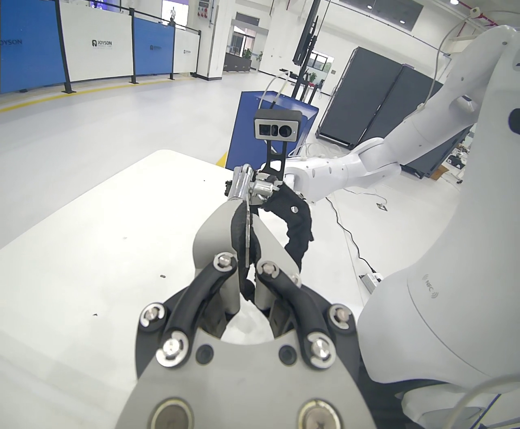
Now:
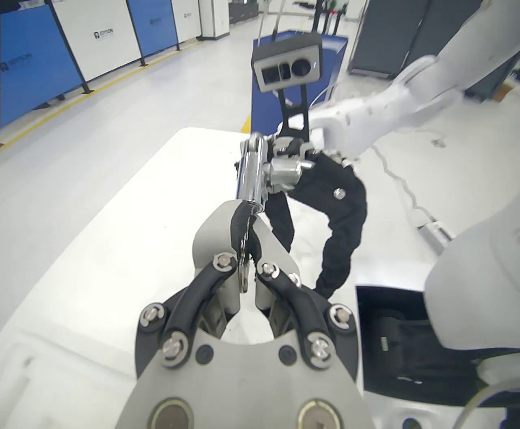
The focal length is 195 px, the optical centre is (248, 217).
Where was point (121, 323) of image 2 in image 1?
[58, 331]
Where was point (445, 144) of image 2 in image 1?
[387, 208]
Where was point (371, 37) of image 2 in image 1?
[338, 111]
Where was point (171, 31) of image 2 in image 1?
[168, 61]
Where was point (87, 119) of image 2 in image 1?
[60, 117]
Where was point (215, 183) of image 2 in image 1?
[185, 205]
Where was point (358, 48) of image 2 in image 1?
[326, 117]
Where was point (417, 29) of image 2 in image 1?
[375, 112]
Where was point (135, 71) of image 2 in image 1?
[123, 85]
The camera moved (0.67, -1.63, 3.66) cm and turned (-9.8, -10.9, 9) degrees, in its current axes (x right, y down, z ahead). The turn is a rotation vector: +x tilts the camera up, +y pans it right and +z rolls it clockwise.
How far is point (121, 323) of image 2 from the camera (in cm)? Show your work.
Match in image 1: (58, 331)
Lens distortion: too large to triangulate
Depth ≈ 31.1 cm
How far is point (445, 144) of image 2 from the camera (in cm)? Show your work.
Match in image 1: (387, 208)
Lens distortion: too large to triangulate
Depth ≈ 189.4 cm
